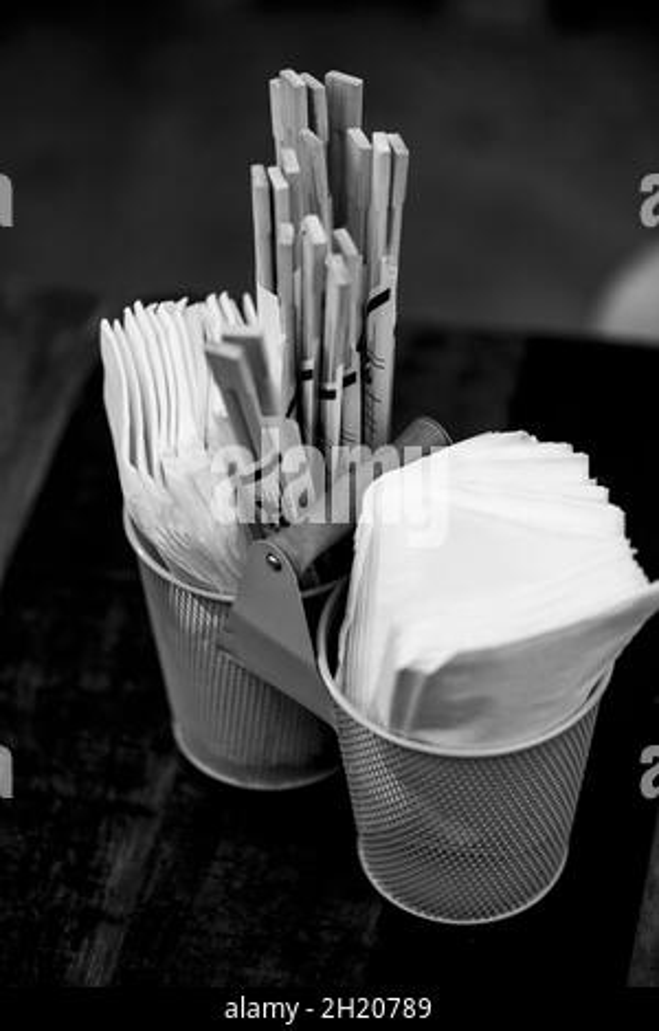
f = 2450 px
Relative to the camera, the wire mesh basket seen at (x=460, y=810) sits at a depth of 80.5 cm.
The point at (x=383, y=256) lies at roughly 80.1 cm from the camera.
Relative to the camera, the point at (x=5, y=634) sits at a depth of 95.5 cm.
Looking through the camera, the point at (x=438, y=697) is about 76.4 cm away.
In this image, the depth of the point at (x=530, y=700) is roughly 77.4 cm.
